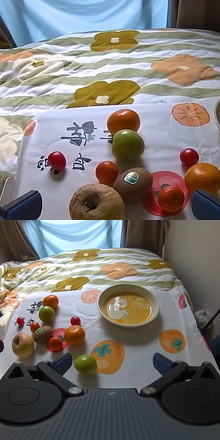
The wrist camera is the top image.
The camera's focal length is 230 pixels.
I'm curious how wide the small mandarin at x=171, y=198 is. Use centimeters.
3.9
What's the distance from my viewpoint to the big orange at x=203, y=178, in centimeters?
32.5
